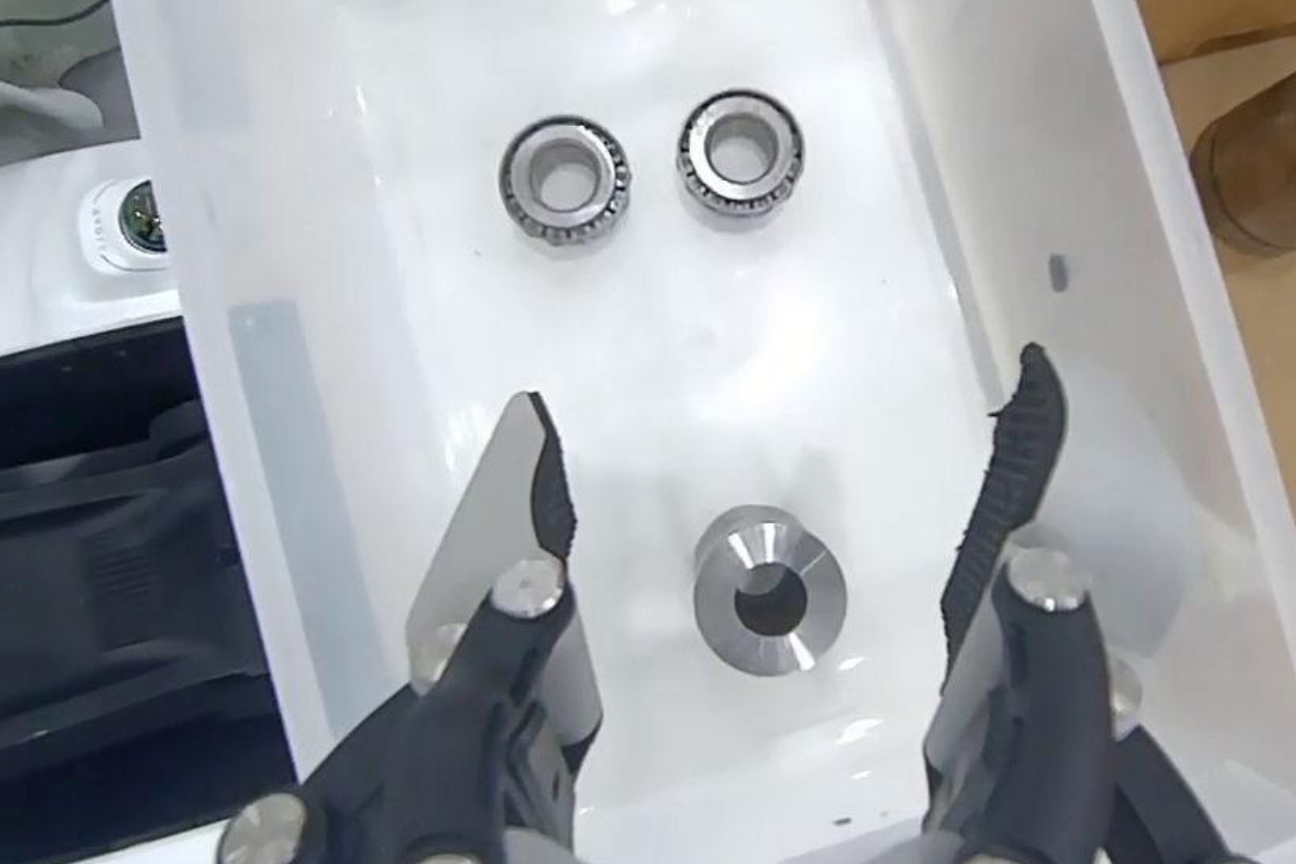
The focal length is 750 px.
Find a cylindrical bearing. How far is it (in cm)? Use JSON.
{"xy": [567, 178], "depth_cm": 22.8}
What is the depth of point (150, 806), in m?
0.445
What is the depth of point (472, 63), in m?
0.233
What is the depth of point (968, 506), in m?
0.236
